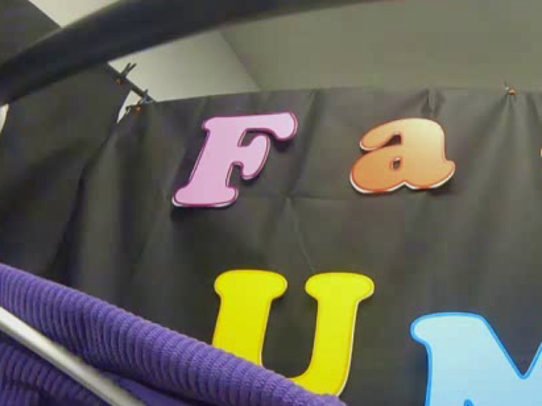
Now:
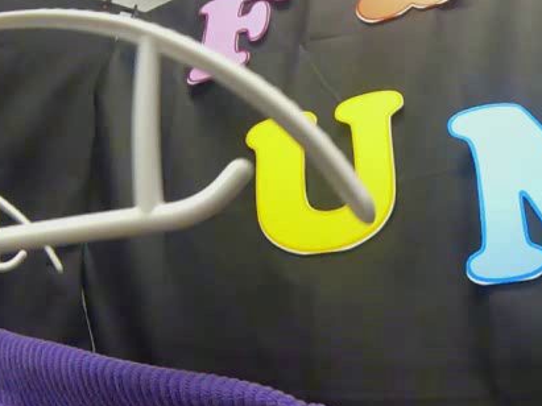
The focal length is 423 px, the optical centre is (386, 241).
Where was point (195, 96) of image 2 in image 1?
[177, 219]
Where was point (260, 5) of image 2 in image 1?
[261, 140]
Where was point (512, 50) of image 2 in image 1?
[489, 251]
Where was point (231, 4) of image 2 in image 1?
[234, 129]
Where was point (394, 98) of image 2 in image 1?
[366, 284]
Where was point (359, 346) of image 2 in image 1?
out of view
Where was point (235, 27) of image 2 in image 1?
[232, 157]
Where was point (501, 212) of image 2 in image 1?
out of view
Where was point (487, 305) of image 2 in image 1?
out of view
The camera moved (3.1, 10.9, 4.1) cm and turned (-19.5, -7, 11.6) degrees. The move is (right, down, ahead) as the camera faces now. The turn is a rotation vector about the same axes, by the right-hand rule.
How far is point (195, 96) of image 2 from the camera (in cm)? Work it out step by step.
Match in image 1: (177, 219)
Lens distortion: too large to triangulate
Estimated depth: about 91.6 cm
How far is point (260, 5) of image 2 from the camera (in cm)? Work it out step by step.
Match in image 1: (261, 140)
Lens distortion: too large to triangulate
Estimated depth: about 87.3 cm
